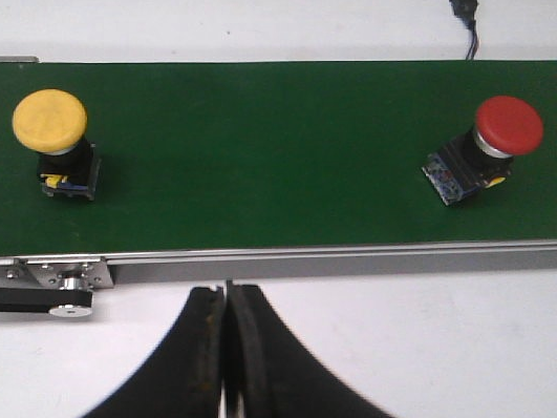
Would light from a torch held at the red button at (x=509, y=124) have to travel left or right across the picture to reach the round yellow button at (x=49, y=119)? left
If the red button at (x=509, y=124) stays put and the round yellow button at (x=49, y=119) is nudged sideways toward it, is the round yellow button at (x=49, y=119) nudged left or right? right
